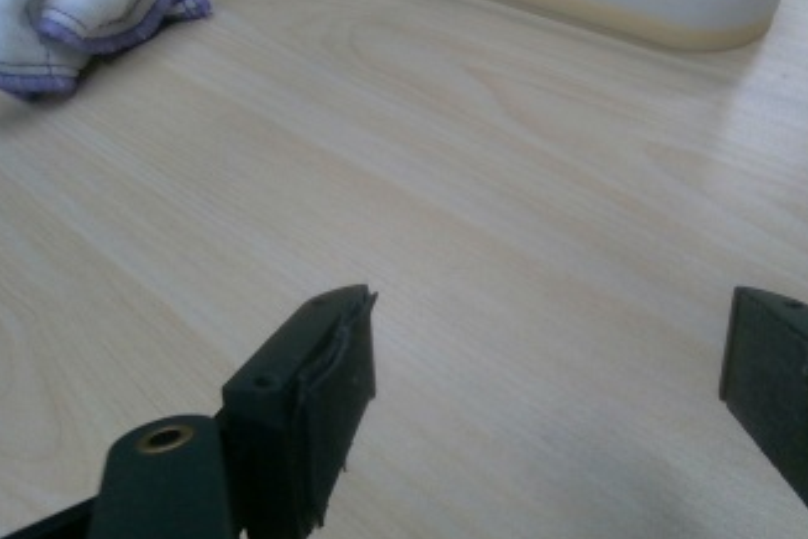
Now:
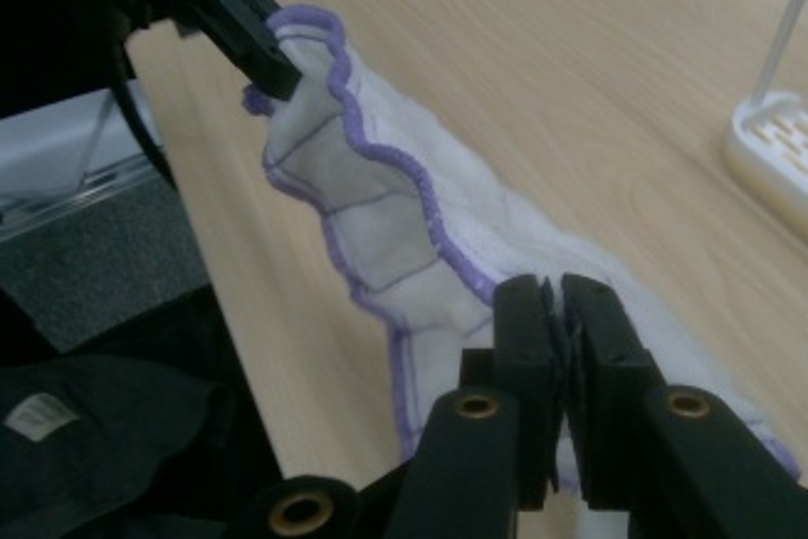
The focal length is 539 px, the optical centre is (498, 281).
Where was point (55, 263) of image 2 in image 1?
out of view
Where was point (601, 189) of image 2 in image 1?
[311, 48]
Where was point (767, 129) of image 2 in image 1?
out of view
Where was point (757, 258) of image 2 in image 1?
[527, 56]
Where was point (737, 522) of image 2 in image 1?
on the gripper
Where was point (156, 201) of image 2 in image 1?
out of view
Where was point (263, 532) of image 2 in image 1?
on the gripper
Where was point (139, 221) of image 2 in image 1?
out of view
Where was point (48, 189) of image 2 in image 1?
out of view
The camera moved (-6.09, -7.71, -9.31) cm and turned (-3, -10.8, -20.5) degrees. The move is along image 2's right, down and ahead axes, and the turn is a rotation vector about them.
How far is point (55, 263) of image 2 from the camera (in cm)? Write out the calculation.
In image 1: out of view, so can't triangulate
Depth ≈ 114.7 cm
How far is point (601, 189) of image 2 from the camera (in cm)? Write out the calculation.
In image 1: (311, 48)
Lens distortion: small
Without the rotation = (311, 48) rotated by (3, 10.8, 20.5) degrees = (510, -11)
Disparity in y = -11 − 189 = -200 px
Pixels from centre = -11 − 281 = -292 px
Depth = (focal length × move down − pixels from centre × move ahead) ÷ disparity = (539 × (-7.71) − (-292) × (-9.31)) ÷ (-200) = (-4155.69 − 2718.52) ÷ (-200) = -6874.21 ÷ (-200) = 34.4 cm
